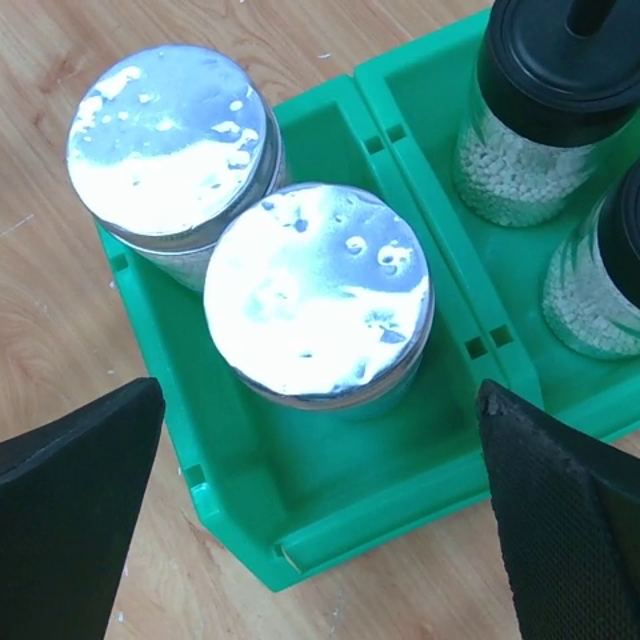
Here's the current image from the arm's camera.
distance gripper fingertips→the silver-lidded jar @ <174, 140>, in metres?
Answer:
0.075m.
